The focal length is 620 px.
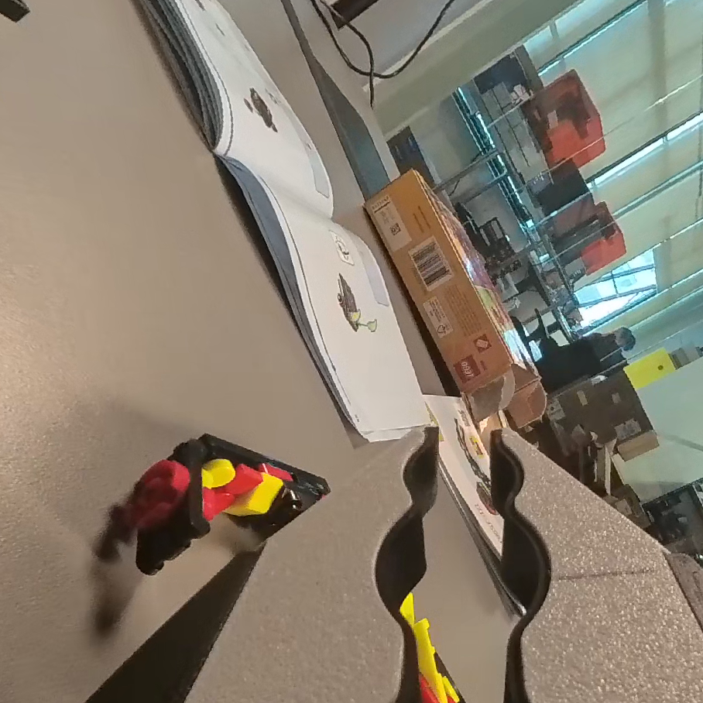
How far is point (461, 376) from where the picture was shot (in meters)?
0.442

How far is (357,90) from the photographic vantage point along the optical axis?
74.3cm

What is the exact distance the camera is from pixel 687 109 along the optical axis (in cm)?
512.0

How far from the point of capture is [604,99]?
476.5cm

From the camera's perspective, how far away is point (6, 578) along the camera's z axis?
0.114 metres

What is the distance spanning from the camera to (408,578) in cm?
10.1

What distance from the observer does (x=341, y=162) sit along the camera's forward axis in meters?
0.506

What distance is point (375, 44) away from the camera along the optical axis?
345.3cm
